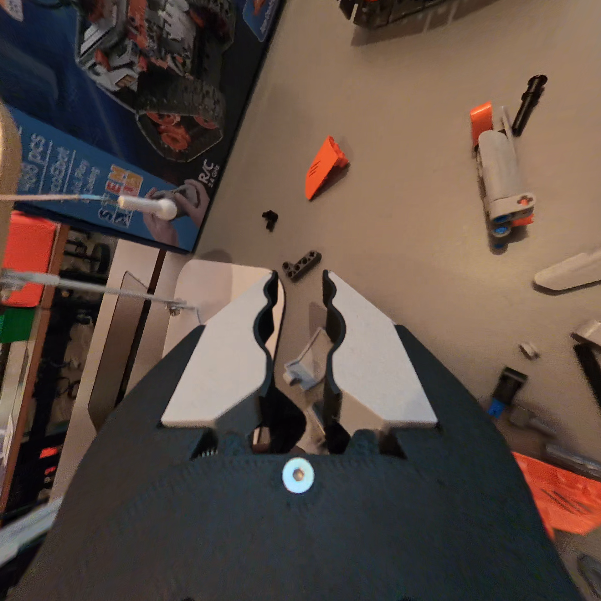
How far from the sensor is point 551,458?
0.11 m

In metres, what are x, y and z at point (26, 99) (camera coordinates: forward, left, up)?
(0.168, 0.182, 0.134)

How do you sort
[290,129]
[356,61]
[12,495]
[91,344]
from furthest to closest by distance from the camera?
[12,495]
[91,344]
[290,129]
[356,61]

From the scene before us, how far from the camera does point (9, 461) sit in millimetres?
1343

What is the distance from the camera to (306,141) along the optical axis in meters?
0.21

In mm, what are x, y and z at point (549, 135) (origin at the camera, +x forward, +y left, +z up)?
(121, -120, 79)

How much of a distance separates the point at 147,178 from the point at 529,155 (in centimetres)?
27.8

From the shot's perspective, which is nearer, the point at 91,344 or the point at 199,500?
the point at 199,500

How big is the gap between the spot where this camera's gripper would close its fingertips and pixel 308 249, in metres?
0.05

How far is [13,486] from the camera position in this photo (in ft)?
5.15

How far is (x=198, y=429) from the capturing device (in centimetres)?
6.1

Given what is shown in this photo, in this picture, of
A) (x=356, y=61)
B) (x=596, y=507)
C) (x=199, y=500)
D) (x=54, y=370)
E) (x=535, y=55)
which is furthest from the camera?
(x=54, y=370)

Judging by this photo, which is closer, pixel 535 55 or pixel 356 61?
pixel 535 55

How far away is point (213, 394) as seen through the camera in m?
0.07

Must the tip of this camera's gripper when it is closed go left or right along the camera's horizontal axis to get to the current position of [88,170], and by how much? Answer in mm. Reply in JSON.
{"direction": "left", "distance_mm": 171}

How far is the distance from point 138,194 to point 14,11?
0.11 m

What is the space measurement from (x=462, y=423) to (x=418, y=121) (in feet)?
0.58

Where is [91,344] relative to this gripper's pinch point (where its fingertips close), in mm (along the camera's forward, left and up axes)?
(306, 380, -95)

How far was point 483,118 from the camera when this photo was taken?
12.0 cm

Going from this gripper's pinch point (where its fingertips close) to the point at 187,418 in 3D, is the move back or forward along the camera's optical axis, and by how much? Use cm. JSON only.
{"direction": "back", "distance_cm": 8.8}

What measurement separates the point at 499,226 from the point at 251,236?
0.19 meters

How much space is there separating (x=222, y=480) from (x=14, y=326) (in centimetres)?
185.9

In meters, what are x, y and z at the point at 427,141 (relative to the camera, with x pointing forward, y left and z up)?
(0.155, -0.078, 0.097)

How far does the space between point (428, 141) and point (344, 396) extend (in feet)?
0.54

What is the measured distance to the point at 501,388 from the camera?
0.12 metres

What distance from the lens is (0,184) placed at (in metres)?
0.12

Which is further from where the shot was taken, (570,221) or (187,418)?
(570,221)
